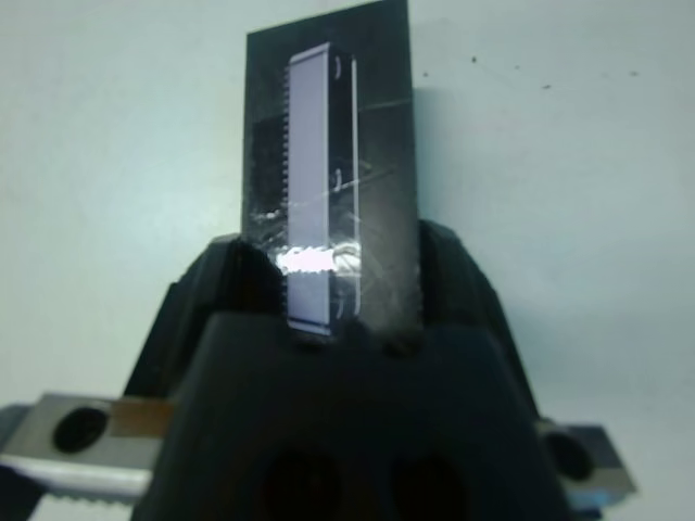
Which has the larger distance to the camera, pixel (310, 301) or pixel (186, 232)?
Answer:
pixel (186, 232)
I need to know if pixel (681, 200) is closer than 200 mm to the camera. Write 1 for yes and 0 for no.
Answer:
1
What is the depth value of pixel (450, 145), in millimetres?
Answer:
137 mm
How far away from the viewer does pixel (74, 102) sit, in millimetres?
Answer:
155 mm
